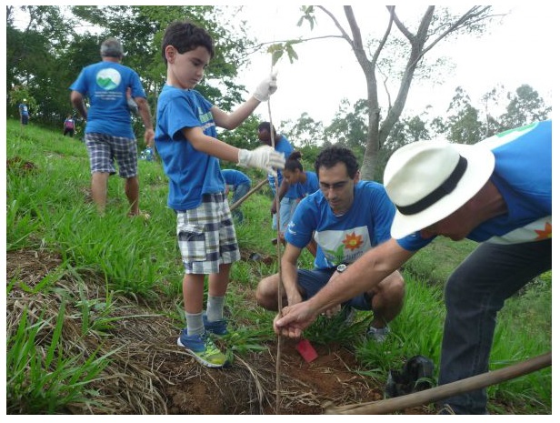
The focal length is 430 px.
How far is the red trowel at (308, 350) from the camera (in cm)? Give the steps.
Edges: (298, 340), (314, 360)
Actual span ≈ 13.5 cm
Span in the image = sqrt((314 - 298)^2 + (360 - 340)^2) = 26 px
Distance from the camera = focal length * actual span / span in the image = 430 * 13.5 / 26 = 223.3 cm
